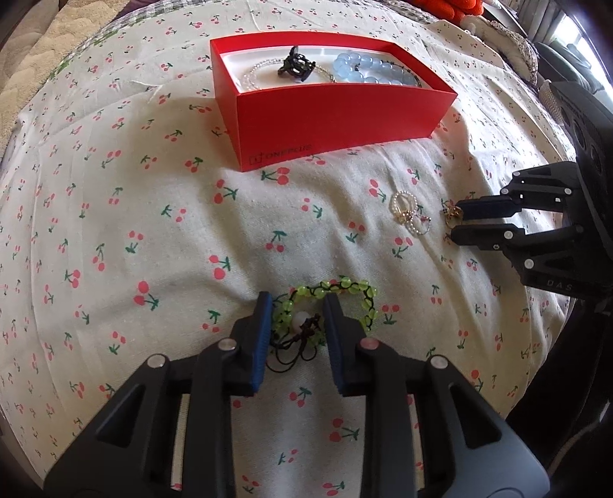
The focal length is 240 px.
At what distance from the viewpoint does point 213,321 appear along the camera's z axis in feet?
0.340

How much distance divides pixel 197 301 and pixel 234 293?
19 mm

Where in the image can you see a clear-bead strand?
(251, 76)

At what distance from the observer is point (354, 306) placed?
0.119m

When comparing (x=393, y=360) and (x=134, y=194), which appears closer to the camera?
(x=393, y=360)

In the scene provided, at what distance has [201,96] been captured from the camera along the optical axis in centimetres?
15.6

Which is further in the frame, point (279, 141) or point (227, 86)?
point (279, 141)

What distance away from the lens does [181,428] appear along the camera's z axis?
7.9 centimetres

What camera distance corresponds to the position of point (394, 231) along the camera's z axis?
138 millimetres

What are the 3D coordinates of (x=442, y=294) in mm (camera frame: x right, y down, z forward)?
(93, 33, 126)

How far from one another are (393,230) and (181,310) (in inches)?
5.08

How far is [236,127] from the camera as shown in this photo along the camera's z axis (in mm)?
106

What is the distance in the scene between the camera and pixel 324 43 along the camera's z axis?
14.6cm

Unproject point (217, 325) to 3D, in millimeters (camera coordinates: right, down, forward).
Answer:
(-38, 40, 103)

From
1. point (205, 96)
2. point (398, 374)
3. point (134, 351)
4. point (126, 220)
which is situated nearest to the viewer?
point (398, 374)

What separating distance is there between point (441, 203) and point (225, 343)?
17.2cm

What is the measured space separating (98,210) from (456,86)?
0.455 metres

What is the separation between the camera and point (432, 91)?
0.122 m
